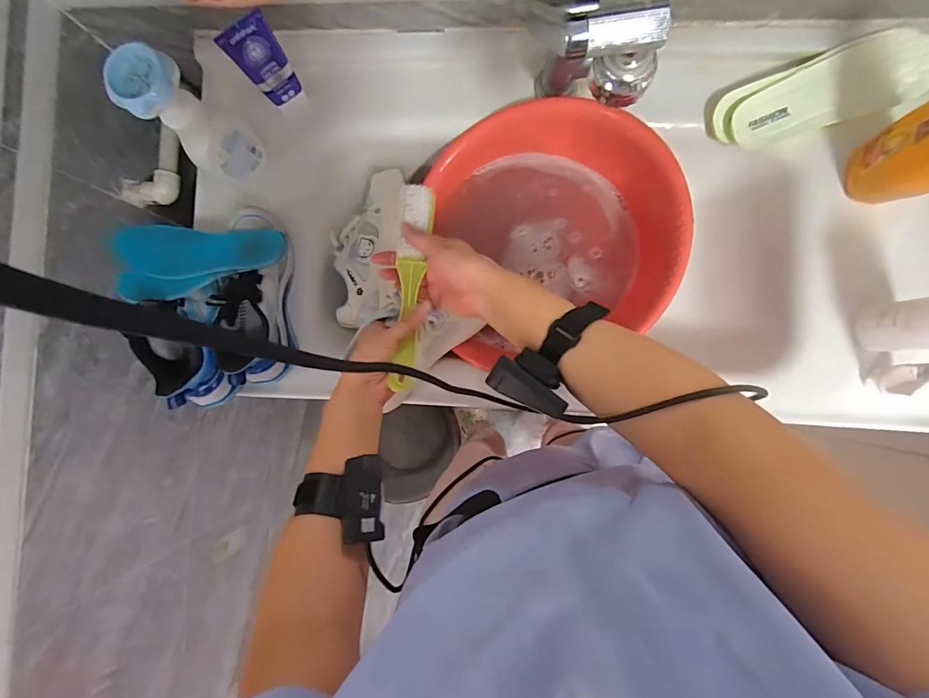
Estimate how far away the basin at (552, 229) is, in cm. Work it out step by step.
Edges: (431, 156), (682, 281)
Actual size ≈ 37.7 cm
Size in pixels = √((682 - 431)² + (281 - 156)²) = 280 px
Focal length ≈ 410 px
Depth = focal length · actual size / size in pixels = 410 · 37.7 / 280 = 55.2 cm
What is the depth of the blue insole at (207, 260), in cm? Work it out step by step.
Edges: (117, 262), (286, 250)
Actual size ≈ 21.3 cm
Size in pixels = √((286 - 117)² + (262 - 250)²) = 169 px
Depth = focal length · actual size / size in pixels = 410 · 21.3 / 169 = 51.7 cm
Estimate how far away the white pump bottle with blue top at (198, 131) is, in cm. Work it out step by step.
Edges: (107, 56), (258, 168)
Actual size ≈ 22.9 cm
Size in pixels = √((258 - 107)² + (168 - 56)²) = 188 px
Depth = focal length · actual size / size in pixels = 410 · 22.9 / 188 = 49.9 cm
